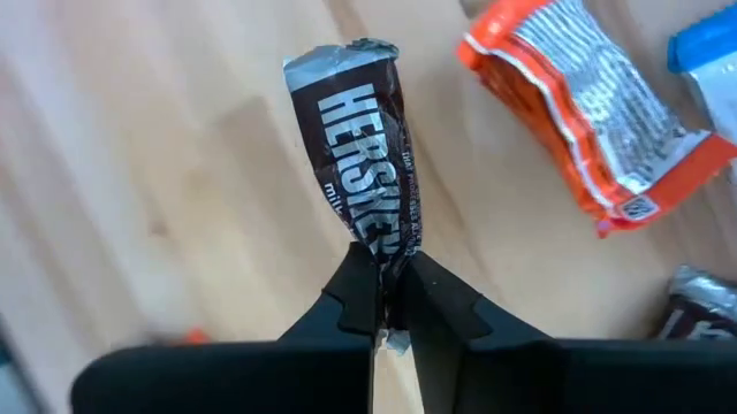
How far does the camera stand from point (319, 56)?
0.089 meters

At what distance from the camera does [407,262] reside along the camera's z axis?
3.73 inches

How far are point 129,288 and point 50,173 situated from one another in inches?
3.22

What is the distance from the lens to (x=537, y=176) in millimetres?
133

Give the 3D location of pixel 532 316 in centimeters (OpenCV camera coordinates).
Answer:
(6.4, 4.3, 14.4)

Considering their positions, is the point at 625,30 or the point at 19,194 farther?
the point at 19,194

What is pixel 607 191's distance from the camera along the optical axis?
11.3cm

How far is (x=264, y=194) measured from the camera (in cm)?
17.2

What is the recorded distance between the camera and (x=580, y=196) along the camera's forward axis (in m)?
0.117

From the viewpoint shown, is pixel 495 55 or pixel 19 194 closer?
pixel 495 55

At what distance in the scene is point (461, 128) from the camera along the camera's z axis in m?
0.138

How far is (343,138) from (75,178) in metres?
0.200

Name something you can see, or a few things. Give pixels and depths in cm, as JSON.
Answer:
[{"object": "dark brown bar", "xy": [361, 189], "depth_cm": 9.3}, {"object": "wooden table", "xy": [138, 173], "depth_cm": 19.4}, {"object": "orange-wrapped bar", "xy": [587, 109], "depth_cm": 11.0}]

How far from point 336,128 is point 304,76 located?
0.047 ft

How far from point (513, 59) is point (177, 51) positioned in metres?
0.145

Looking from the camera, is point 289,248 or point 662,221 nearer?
point 662,221

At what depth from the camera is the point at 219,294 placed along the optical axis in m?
0.194

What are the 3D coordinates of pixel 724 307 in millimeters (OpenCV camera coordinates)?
(112, 32, 116)
